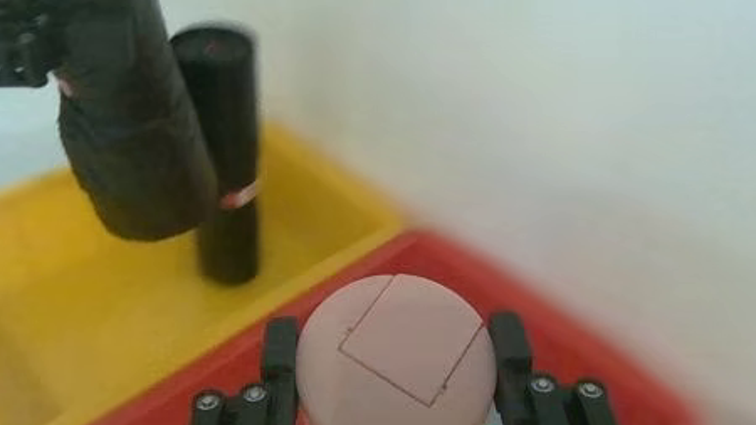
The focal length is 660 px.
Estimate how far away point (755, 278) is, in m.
0.269
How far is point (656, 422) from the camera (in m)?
0.298
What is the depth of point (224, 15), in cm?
45.8
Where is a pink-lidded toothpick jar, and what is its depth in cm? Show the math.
Location: (397, 355)
Edges: (296, 377), (494, 371)
Apparent size = √((494 - 296)² + (377 - 371)²) = 198 px
Real size ≈ 4.5 cm
Depth = focal length · real size / apparent size = 660 · 4.5 / 198 = 15.0 cm
